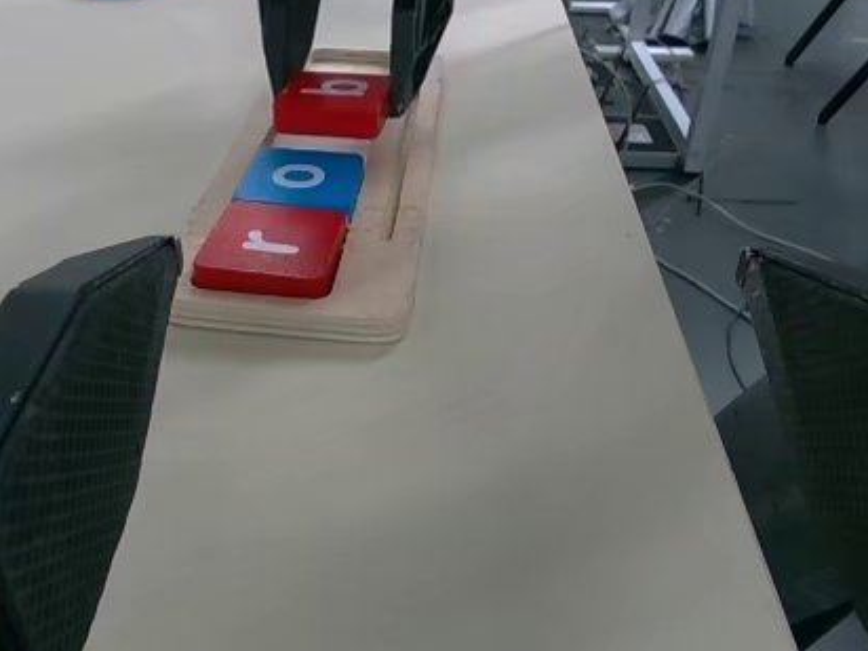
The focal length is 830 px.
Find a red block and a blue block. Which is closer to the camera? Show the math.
Red block: pixel (266, 249), depth ≈ 19.1 cm
Blue block: pixel (312, 180), depth ≈ 21.7 cm
Comparison: 19.1 < 21.7
Closer: red block
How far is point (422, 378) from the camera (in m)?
0.173
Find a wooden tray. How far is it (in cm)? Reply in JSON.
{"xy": [369, 306], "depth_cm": 18.2}
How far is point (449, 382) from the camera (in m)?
0.172
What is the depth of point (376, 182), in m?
0.226
